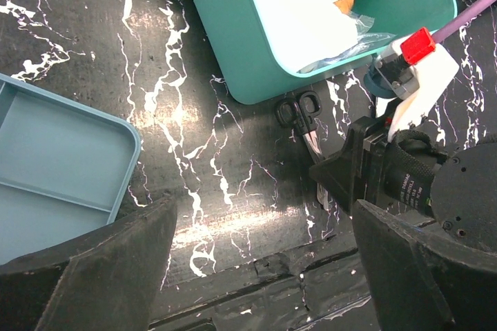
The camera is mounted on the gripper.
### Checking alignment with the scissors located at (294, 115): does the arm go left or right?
right

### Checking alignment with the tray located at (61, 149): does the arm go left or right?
left

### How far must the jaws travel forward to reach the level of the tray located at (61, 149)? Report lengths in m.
I'd say 0.10 m.

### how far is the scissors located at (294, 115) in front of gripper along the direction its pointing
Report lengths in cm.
Roughly 20 cm ahead of the tips.

